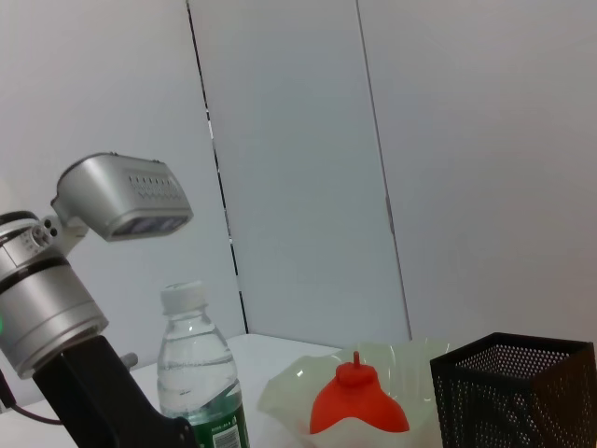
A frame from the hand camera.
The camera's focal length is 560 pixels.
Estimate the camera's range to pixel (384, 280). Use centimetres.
73.8 centimetres
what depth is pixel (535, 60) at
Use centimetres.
53.1 centimetres
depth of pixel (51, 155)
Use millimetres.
860 millimetres
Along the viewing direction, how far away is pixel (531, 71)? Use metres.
0.537 metres
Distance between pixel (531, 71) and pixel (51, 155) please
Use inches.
26.7 inches
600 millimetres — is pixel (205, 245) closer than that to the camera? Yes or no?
No
